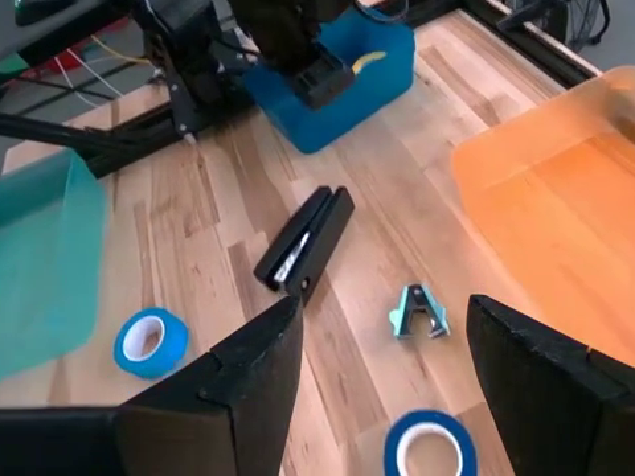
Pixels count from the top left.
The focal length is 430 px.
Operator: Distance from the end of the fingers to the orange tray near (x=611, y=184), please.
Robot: 36.3 centimeters.
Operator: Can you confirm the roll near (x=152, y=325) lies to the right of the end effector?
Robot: No.
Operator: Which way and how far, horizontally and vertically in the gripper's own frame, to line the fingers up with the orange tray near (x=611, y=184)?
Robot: Right: 22.5 centimeters and down: 3.4 centimeters.
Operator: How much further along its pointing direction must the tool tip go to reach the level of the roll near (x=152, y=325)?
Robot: 25.3 centimeters.
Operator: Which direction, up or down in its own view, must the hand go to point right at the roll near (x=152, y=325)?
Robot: Down.
